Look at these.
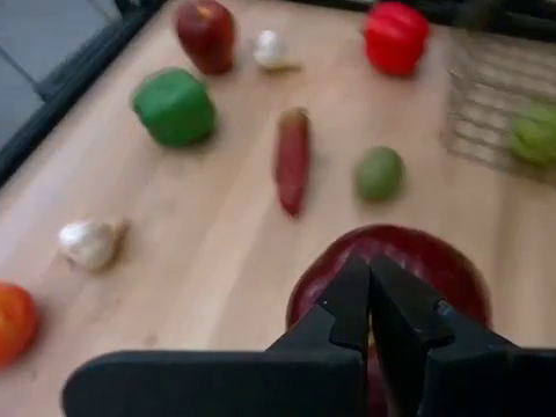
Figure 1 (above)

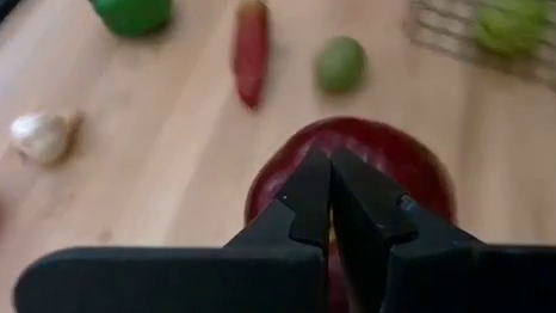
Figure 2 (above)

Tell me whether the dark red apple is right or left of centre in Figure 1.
Right.
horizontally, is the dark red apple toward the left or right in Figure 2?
Right.
